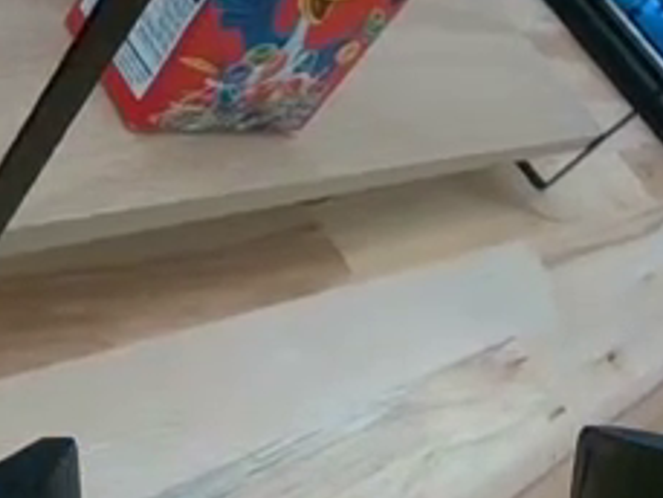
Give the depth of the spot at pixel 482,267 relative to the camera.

Depth: 0.425 meters.

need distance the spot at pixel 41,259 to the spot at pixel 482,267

roughly 0.221 meters

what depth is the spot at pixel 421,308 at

Its depth is about 0.375 meters.

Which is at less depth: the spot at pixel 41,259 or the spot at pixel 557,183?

Looks like the spot at pixel 41,259.

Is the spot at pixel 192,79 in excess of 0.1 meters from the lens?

Yes.

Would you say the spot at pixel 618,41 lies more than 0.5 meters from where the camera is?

Yes.

